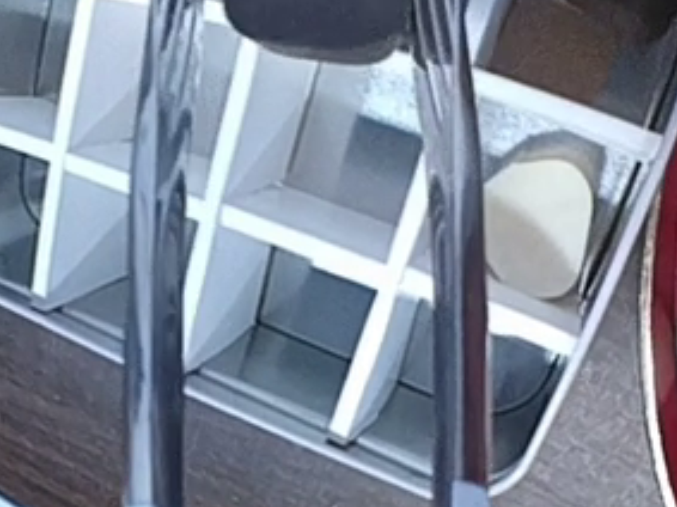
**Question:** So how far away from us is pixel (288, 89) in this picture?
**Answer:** 8 inches

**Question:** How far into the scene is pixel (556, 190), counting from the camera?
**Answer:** 8 inches

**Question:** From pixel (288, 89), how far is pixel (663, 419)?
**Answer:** 5 inches

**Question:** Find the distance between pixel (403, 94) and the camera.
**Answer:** 9 inches

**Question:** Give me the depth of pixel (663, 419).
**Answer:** 8 inches

